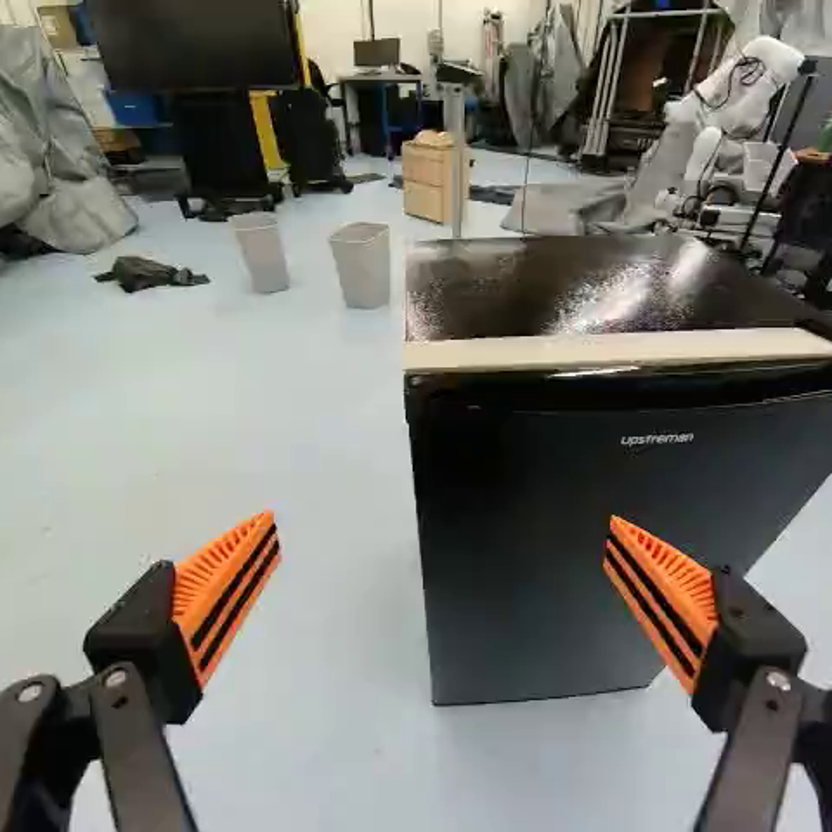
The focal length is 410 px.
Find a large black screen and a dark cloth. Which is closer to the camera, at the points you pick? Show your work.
Large black screen: pixel (200, 44), depth ≈ 281.2 cm
Dark cloth: pixel (149, 274), depth ≈ 253.2 cm
Depths: 253.2 < 281.2
Closer: dark cloth
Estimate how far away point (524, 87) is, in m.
6.508
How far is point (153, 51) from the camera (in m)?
2.854
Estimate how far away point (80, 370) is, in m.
1.832
